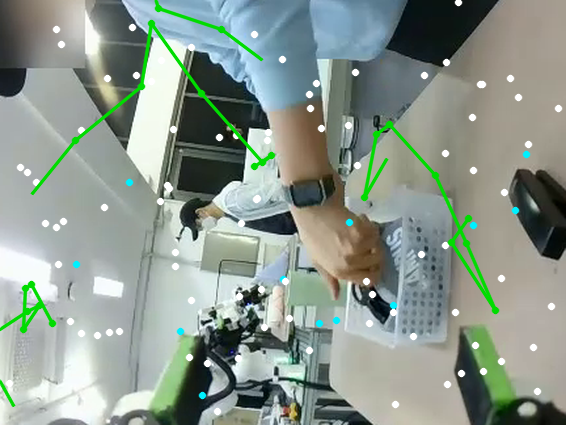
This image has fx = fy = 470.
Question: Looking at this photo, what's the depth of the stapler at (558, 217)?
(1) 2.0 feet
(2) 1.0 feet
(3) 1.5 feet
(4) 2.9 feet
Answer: (2)

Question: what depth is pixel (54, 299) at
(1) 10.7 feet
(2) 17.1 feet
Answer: (1)

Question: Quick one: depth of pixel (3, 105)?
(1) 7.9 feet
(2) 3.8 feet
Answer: (1)

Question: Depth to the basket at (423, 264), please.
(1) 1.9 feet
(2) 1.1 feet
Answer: (1)

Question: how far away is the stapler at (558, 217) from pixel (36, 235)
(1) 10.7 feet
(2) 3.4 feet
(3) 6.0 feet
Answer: (1)

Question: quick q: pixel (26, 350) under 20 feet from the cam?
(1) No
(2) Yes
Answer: (2)

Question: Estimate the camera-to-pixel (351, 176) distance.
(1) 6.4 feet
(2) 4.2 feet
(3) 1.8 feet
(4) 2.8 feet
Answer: (2)

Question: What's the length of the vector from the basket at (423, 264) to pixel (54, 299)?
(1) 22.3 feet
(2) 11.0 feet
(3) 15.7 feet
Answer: (2)

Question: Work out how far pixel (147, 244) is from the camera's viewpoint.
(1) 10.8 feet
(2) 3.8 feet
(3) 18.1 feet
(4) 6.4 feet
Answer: (3)

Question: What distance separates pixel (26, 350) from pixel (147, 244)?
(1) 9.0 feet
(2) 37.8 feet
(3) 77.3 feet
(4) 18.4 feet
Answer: (1)

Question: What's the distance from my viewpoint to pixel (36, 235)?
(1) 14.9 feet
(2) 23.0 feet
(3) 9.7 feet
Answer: (3)

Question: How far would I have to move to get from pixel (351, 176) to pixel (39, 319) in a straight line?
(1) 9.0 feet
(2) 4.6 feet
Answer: (1)

